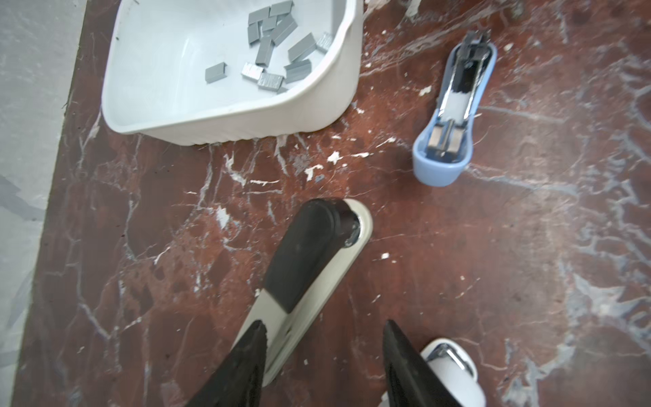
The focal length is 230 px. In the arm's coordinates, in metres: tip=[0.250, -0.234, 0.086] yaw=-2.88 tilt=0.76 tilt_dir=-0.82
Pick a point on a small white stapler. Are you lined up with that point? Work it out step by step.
Small white stapler: pixel (455, 373)
Spot straight below the gripper: (366, 297)
Error right in the image ≈ 0.051 m
Error up in the image ≈ -0.024 m
Image right, in the arm's axes = (cos(yaw), sin(yaw)) = (cos(-2.88), sin(-2.88)) = (-0.966, -0.259)
Image up, in the arm's axes = (-sin(yaw), cos(yaw)) = (0.259, -0.966)
Move = error right · image right + error up · image up = 0.051 · (-0.966, -0.259) + (-0.024) · (0.259, -0.966) = (-0.055, 0.010) m
New position = tip + move = (0.250, -0.234) + (-0.055, 0.010) = (0.195, -0.224) m
Length of the move = √((-0.055)² + 0.010²) = 0.056 m
Lined up (within 0.02 m)? 0.056 ≥ 0.02, so no
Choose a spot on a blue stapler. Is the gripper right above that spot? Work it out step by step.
Blue stapler: pixel (455, 105)
Spot straight below the gripper: (366, 297)
Error right in the image ≈ 0.065 m
Error up in the image ≈ 0.116 m
Image right, in the arm's axes = (cos(yaw), sin(yaw)) = (cos(-2.88), sin(-2.88)) = (-0.966, -0.259)
Image up, in the arm's axes = (-sin(yaw), cos(yaw)) = (0.259, -0.966)
Move = error right · image right + error up · image up = 0.065 · (-0.966, -0.259) + 0.116 · (0.259, -0.966) = (-0.033, -0.129) m
New position = tip + move = (0.250, -0.234) + (-0.033, -0.129) = (0.217, -0.363) m
Length of the move = √((-0.033)² + (-0.129)²) = 0.133 m
Lined up (within 0.02 m)? 0.133 ≥ 0.02, so no
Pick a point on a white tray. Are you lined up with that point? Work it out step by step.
White tray: pixel (246, 119)
Spot straight below the gripper: (366, 297)
Error right in the image ≈ -0.066 m
Error up in the image ≈ 0.115 m
Image right, in the arm's axes = (cos(yaw), sin(yaw)) = (cos(-2.88), sin(-2.88)) = (-0.966, -0.259)
Image up, in the arm's axes = (-sin(yaw), cos(yaw)) = (0.259, -0.966)
Move = error right · image right + error up · image up = -0.066 · (-0.966, -0.259) + 0.115 · (0.259, -0.966) = (0.094, -0.094) m
New position = tip + move = (0.250, -0.234) + (0.094, -0.094) = (0.344, -0.328) m
Length of the move = √(0.094² + (-0.094)²) = 0.133 m
Lined up (within 0.02 m)? 0.133 ≥ 0.02, so no
